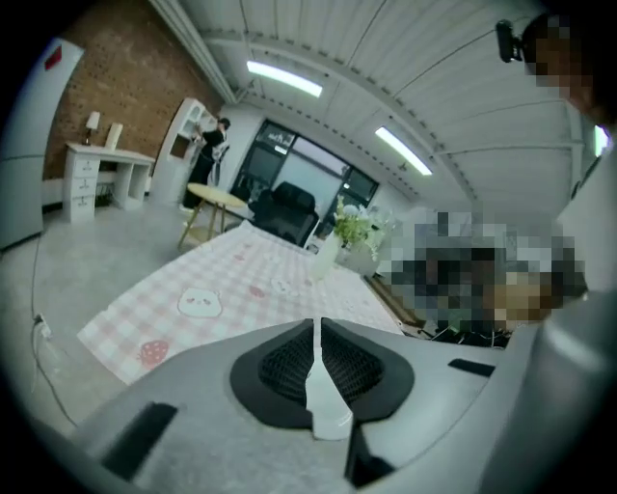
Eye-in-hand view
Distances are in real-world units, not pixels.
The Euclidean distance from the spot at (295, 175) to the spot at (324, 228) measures 1.64 m.
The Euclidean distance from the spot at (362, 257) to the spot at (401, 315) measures 1.73 m.
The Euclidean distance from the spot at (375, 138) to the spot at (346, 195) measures 1.67 m.
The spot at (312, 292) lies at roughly 0.46 m from the camera.
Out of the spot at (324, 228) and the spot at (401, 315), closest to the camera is the spot at (401, 315).
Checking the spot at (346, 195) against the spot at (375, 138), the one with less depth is the spot at (375, 138).
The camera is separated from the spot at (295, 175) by 3.55 m.
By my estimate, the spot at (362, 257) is 3.76 m from the camera.
